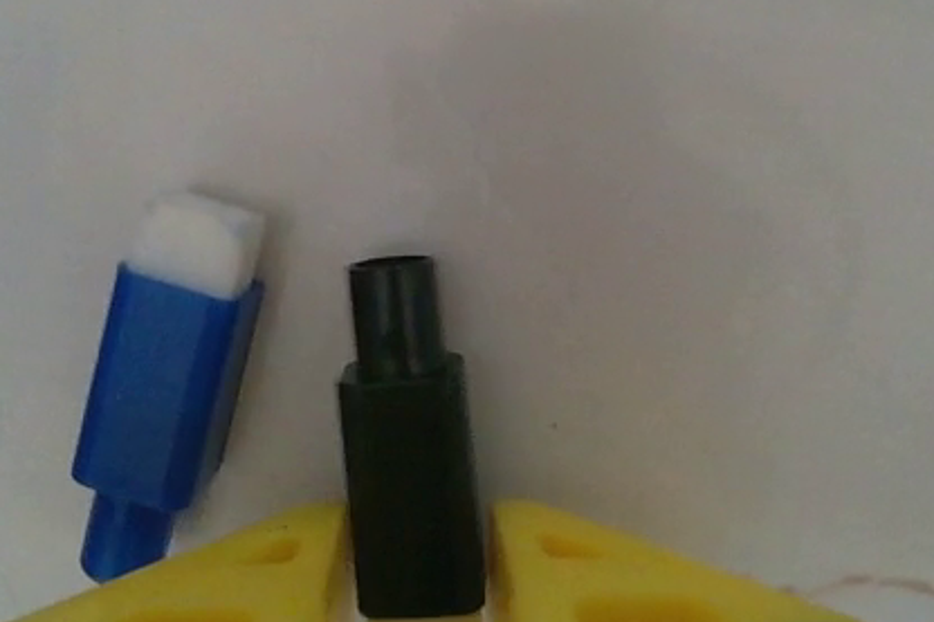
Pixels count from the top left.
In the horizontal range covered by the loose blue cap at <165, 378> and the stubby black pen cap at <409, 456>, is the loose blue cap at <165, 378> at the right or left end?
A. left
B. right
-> A.
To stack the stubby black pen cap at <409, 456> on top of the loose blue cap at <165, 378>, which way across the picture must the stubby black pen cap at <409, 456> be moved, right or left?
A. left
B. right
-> A.
